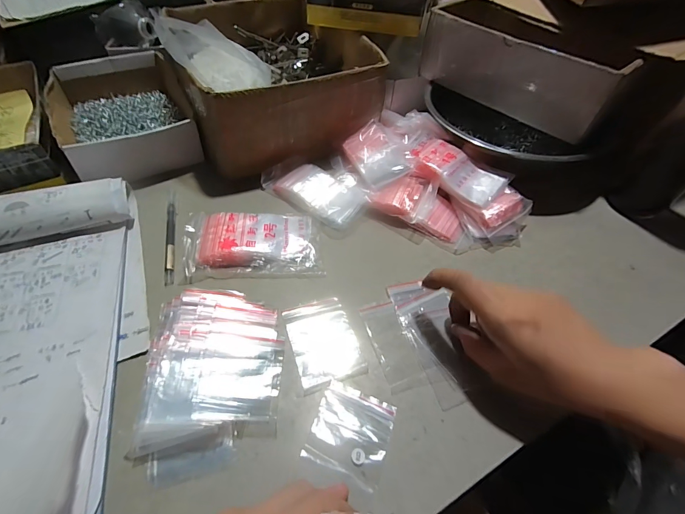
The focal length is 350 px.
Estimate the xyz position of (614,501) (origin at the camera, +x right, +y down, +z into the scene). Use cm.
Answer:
(43.7, 39.3, 62.7)

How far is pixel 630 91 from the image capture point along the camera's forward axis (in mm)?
425

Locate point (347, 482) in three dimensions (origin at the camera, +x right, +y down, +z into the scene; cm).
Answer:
(0.2, 16.2, 26.6)

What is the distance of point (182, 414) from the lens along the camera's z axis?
27.3cm

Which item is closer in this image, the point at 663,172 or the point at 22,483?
the point at 22,483

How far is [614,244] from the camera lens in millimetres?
430

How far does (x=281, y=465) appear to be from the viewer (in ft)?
0.881

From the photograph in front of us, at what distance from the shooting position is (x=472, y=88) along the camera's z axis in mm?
490

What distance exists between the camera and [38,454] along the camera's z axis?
0.247m

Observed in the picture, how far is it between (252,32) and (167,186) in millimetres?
359

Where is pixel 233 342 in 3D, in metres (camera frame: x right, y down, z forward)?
(-0.099, 0.076, 0.313)

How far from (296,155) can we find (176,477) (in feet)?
1.244

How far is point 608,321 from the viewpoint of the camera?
0.364 meters

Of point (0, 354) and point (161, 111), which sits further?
point (161, 111)

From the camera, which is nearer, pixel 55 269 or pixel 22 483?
pixel 22 483

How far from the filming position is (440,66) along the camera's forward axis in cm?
50.3

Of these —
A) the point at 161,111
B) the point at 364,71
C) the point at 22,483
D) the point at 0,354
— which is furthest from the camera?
the point at 161,111

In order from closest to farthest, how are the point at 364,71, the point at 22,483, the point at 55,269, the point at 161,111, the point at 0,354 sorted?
the point at 22,483, the point at 0,354, the point at 55,269, the point at 364,71, the point at 161,111

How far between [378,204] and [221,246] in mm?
187

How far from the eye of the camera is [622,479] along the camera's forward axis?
626 millimetres

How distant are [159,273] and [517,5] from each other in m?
0.578

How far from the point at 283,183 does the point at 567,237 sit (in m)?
0.350

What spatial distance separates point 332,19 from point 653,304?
54.1 cm
